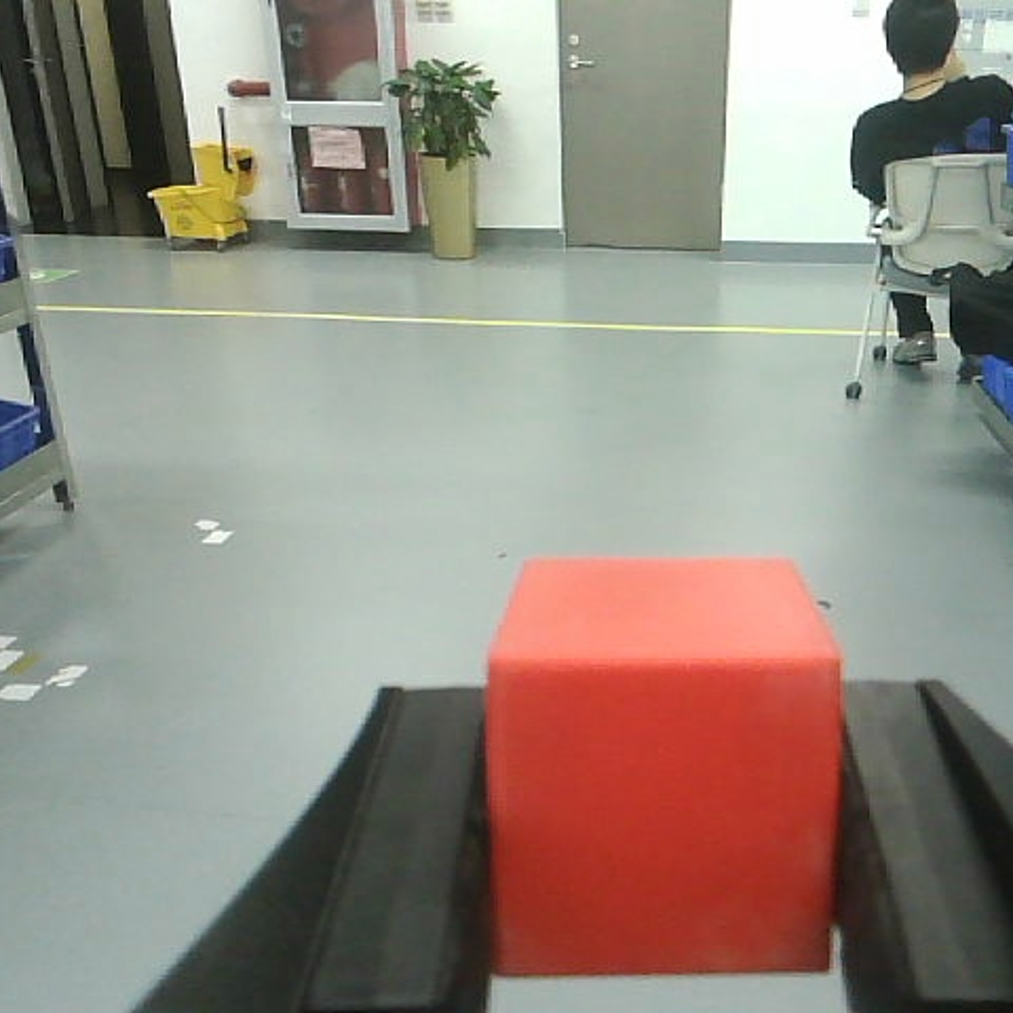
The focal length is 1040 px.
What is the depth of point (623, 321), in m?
4.245
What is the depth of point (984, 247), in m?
3.140
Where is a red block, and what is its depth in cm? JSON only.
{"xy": [665, 701], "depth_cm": 9.3}
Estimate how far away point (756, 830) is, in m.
0.097
